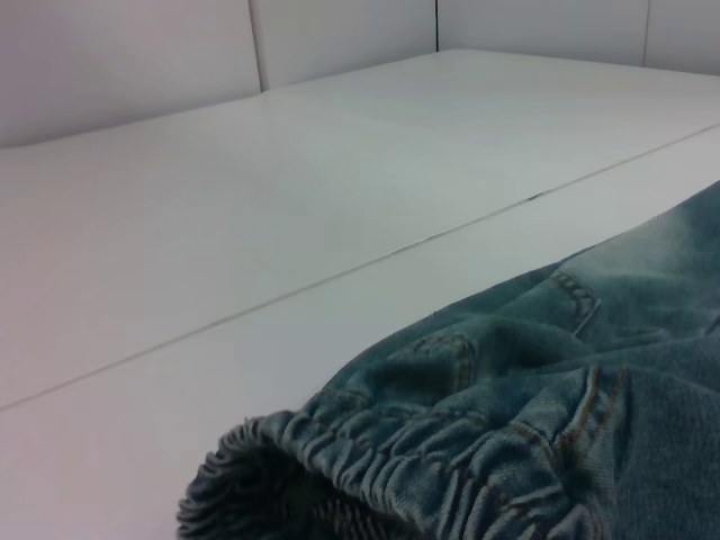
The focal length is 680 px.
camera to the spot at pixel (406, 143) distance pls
About 729 mm
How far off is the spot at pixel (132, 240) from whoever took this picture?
About 546 mm
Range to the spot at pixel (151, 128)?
About 881 mm
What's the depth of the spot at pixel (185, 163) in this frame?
About 726 mm
